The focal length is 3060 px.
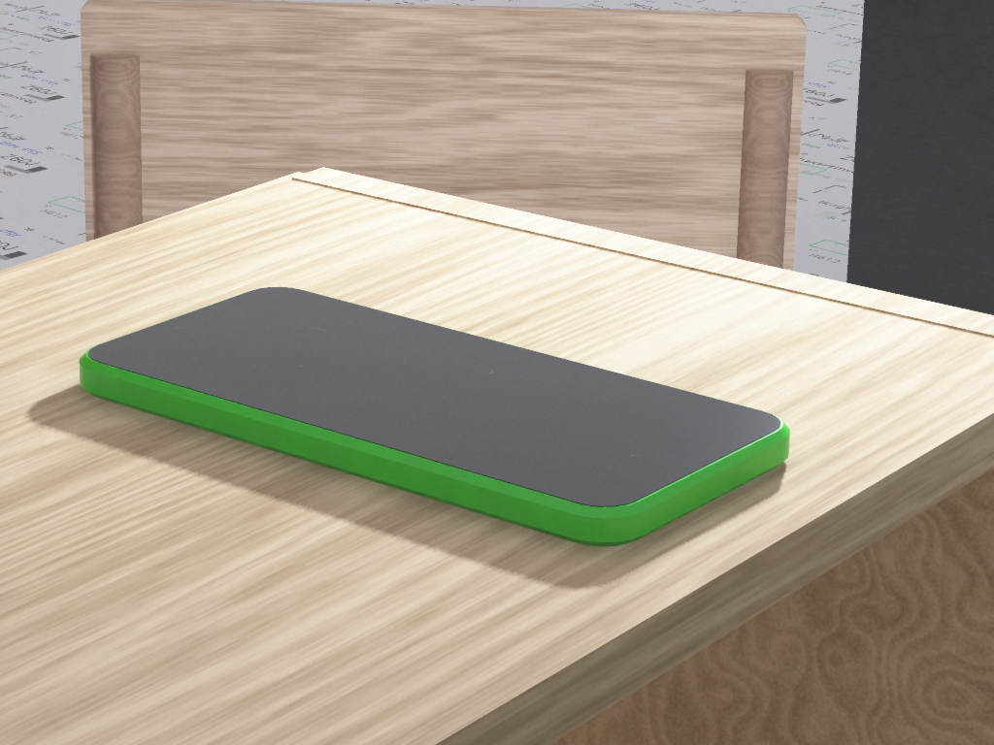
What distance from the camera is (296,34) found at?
1.775 meters

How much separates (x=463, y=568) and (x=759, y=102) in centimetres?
122.1

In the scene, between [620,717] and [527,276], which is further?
[620,717]

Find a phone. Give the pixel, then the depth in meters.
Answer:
[441,413], 0.635 meters

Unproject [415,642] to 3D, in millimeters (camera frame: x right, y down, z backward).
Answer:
(-14, 48, -547)

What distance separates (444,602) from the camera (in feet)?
1.849

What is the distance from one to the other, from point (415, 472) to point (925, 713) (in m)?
0.199

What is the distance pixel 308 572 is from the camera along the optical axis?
22.66 inches

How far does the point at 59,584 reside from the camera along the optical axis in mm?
568

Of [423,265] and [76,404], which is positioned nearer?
[76,404]

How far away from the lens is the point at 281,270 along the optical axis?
752mm

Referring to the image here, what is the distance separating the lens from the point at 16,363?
0.683 metres

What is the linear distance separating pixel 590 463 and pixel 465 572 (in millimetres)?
45

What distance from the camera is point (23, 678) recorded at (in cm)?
52.9

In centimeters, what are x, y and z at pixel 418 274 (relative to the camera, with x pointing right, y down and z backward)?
(-1.9, -2.4, -75.1)

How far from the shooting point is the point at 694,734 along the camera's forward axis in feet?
2.617

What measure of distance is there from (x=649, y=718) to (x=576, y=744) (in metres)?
0.027

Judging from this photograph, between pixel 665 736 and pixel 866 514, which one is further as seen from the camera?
pixel 665 736
